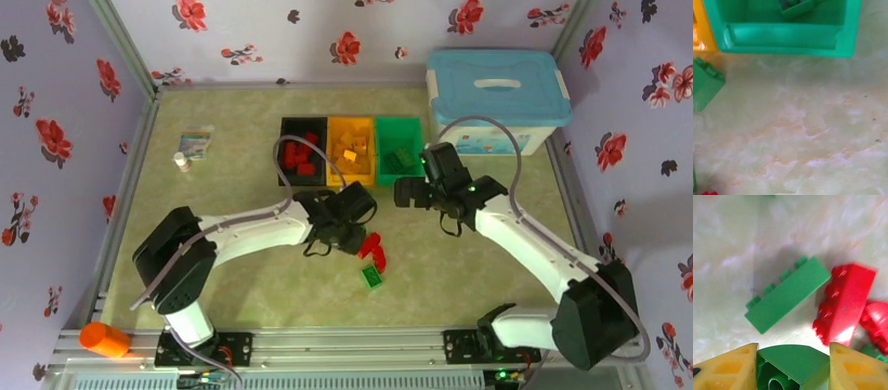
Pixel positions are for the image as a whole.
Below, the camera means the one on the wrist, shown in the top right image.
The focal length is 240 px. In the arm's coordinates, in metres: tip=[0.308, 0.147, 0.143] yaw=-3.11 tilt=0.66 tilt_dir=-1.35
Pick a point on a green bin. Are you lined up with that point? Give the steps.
Green bin: pixel (784, 37)
Going straight down, the gripper lands at: (828, 146)
Offset right in the image ≈ -0.030 m
Offset up in the image ≈ 0.092 m
Image right, in the arm's axes = (cos(yaw), sin(yaw)) = (cos(-3.11), sin(-3.11)) = (-1.000, -0.032)
Image up, in the arm's axes = (-sin(yaw), cos(yaw)) = (0.032, -1.000)
Move = offset right × image right + offset up × image up = -0.030 × (-1.000, -0.032) + 0.092 × (0.032, -1.000) = (0.033, -0.091) m
Goal = tip + move = (0.308, 0.147) + (0.033, -0.091) = (0.341, 0.056) m
Length of the move = √(0.033² + (-0.091)²) = 0.097 m
Lined up (within 0.02 m)? 0.097 ≥ 0.02, so no
